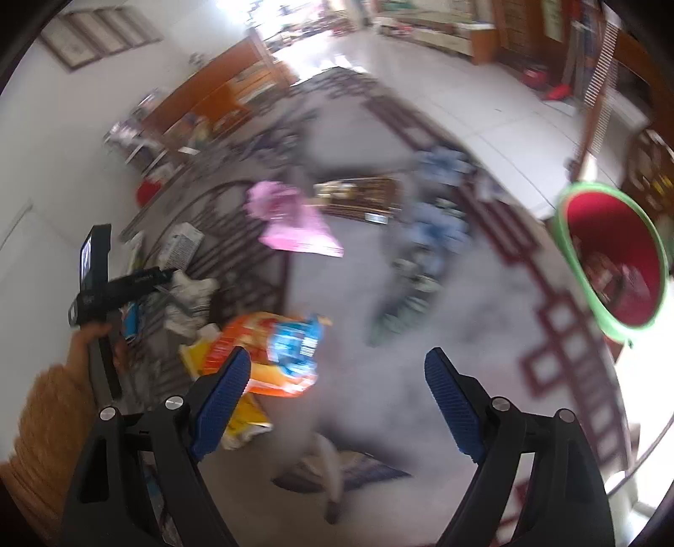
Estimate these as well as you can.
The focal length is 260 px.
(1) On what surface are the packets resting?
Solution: The packets are resting on a table with a printed covering that shows flowers, a bird and lattice patterns.
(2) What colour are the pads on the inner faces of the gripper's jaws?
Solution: The pads on the gripper's jaws are dark blue.
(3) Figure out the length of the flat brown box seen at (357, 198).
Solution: Based on the photo, the length of the flat brown box seen at (357, 198) is estimated at 85 mm.
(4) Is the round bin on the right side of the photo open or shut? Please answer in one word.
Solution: Open
